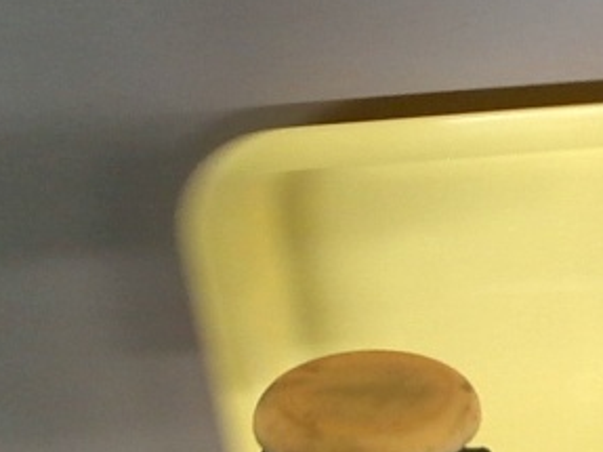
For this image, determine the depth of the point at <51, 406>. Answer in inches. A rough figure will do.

13 inches.

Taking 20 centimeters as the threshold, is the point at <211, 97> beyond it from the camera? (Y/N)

Y.

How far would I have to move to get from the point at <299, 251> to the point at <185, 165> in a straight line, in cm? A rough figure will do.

5 centimeters.

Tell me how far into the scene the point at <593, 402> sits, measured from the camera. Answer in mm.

320 millimeters.

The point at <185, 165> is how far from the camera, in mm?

286 millimeters.

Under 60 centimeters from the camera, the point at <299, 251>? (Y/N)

Y.

